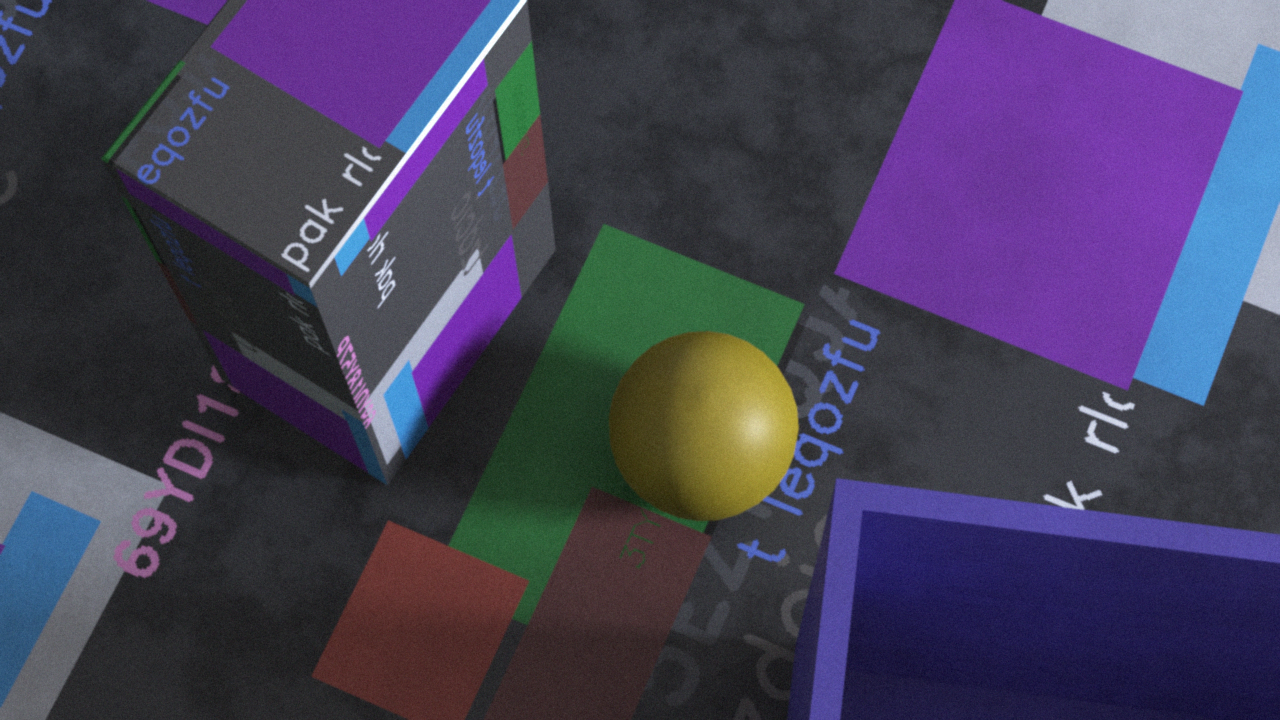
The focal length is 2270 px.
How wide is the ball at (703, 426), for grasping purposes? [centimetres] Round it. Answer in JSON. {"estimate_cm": 6}
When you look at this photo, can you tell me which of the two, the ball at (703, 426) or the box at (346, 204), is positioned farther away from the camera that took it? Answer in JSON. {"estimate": "ball"}
